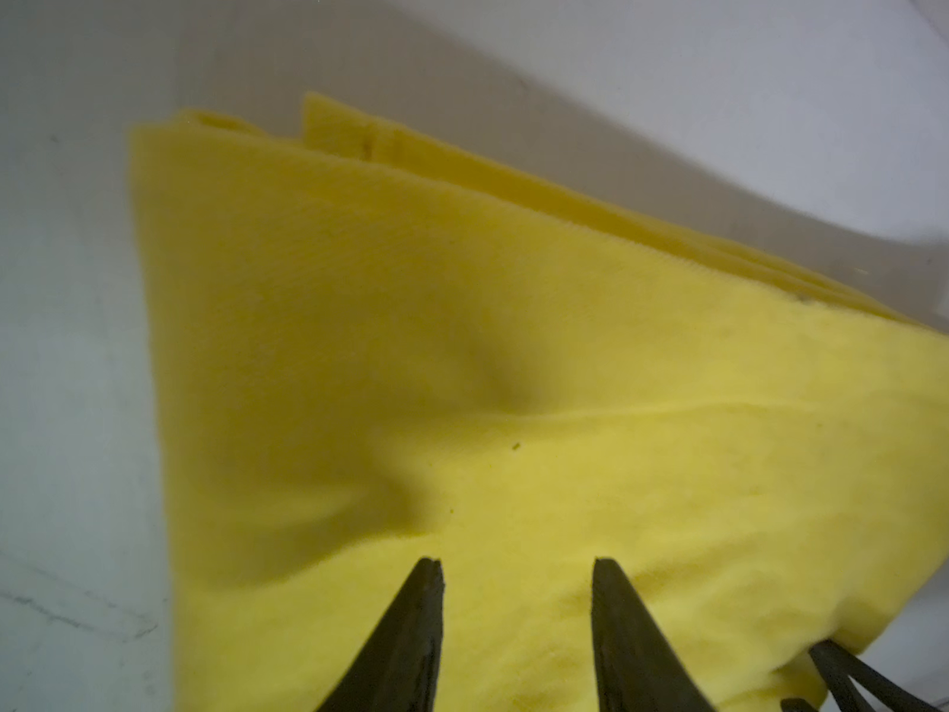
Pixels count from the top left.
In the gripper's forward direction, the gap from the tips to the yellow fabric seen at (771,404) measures 2.4 inches.
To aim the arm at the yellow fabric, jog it 3.7 inches right and 0.3 inches up.
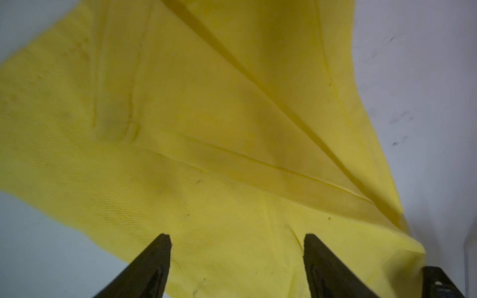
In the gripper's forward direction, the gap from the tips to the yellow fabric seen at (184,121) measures 1.8 inches.
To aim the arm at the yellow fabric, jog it 1.4 inches left and 2.0 inches up.
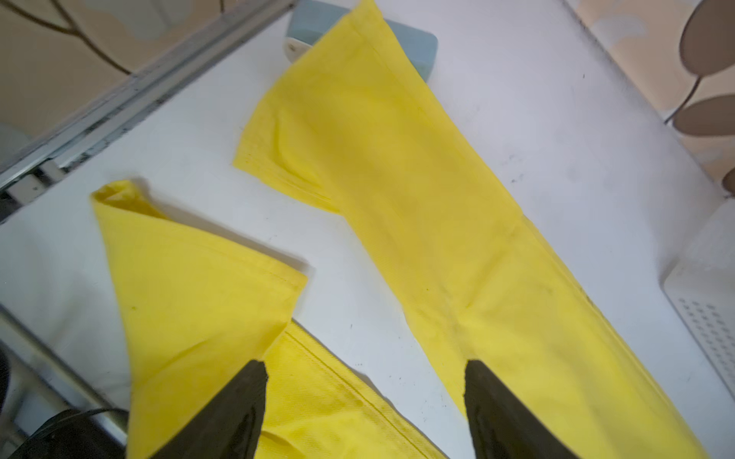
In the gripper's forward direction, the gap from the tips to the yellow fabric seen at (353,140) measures 8.9 inches.
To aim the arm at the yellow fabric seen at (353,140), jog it 0.5 inches left and 1.6 inches up.
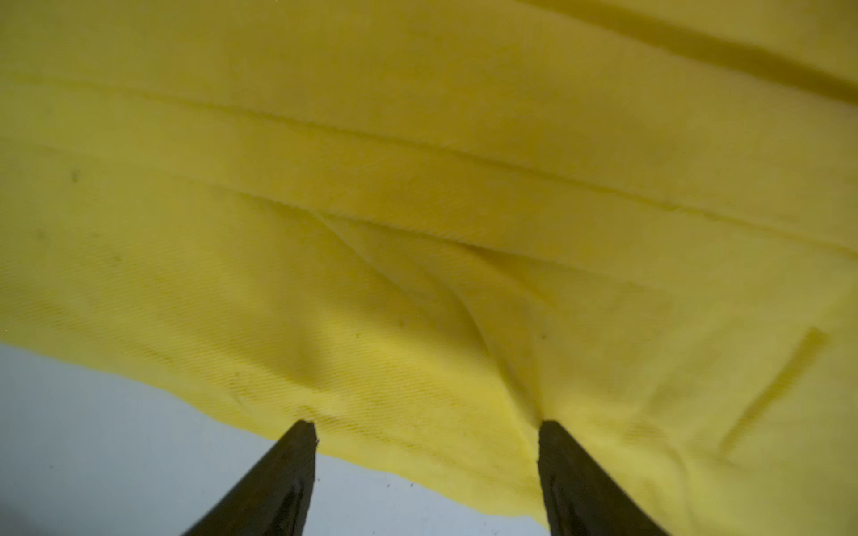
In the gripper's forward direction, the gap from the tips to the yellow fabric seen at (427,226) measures 1.0 inches.
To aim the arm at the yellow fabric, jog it 0.0 inches left and 2.2 inches up.
